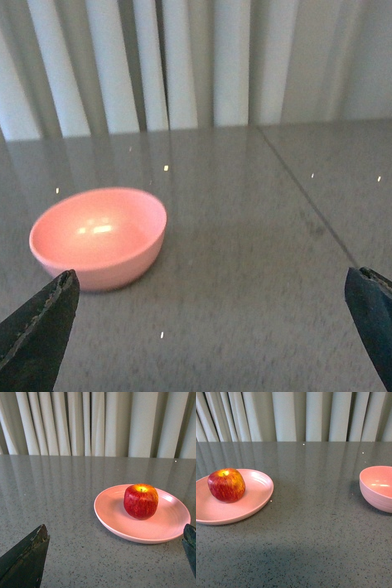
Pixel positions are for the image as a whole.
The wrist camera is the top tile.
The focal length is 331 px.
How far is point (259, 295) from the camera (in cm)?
30.7
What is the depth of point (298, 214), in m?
0.416
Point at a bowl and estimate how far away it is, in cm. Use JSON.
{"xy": [98, 236], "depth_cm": 38.7}
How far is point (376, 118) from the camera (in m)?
0.707
